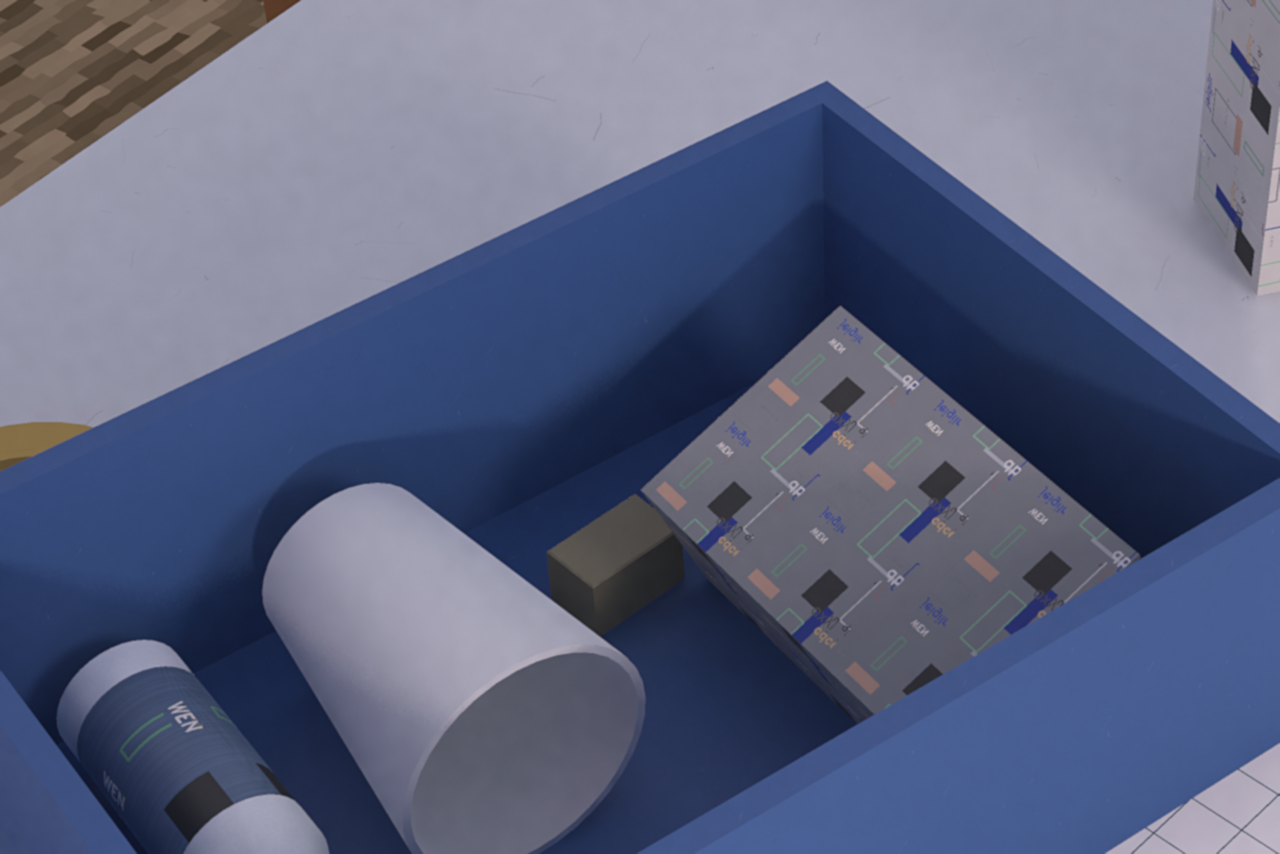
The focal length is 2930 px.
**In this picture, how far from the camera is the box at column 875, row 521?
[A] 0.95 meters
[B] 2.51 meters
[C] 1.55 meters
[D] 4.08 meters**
[A]

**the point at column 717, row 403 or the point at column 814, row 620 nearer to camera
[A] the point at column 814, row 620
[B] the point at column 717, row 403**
[A]

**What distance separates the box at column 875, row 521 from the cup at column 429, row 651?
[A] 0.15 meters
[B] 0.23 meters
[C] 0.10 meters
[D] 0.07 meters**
[A]

